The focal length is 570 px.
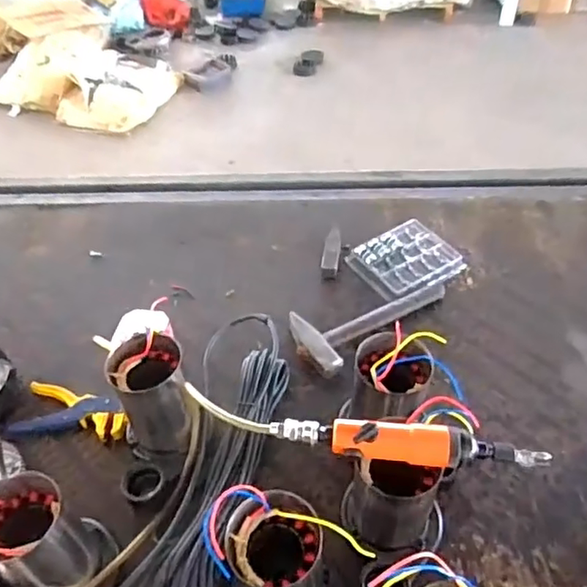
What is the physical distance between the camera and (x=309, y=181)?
1.246 metres

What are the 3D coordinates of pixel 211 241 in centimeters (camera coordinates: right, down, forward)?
(-15.6, -9.8, 108.4)

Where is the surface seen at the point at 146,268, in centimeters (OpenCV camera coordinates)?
(-27.0, -4.5, 105.1)

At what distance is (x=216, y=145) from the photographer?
2.851 m

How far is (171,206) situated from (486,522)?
76.1 centimetres

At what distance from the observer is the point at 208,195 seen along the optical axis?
3.947 ft

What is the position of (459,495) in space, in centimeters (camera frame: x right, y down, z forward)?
(21.6, 26.3, 74.6)

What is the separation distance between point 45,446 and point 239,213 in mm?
543

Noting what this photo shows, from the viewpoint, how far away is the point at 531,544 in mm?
710

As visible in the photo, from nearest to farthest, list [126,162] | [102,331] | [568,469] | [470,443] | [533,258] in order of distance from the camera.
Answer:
1. [470,443]
2. [568,469]
3. [102,331]
4. [533,258]
5. [126,162]

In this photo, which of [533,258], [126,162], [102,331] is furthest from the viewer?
[126,162]

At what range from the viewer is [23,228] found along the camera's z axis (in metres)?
1.141

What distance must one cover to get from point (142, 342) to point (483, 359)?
530mm

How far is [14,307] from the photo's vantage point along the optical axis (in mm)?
1029

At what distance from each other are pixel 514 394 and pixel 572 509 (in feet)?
0.609

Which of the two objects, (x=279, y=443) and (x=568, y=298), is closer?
(x=279, y=443)

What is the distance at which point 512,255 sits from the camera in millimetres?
1079

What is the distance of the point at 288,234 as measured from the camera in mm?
1097

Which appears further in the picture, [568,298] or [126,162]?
[126,162]

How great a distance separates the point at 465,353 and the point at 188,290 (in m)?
0.487

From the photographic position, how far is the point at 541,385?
0.871 m

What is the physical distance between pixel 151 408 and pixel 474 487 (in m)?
0.434

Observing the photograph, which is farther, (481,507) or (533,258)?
(533,258)
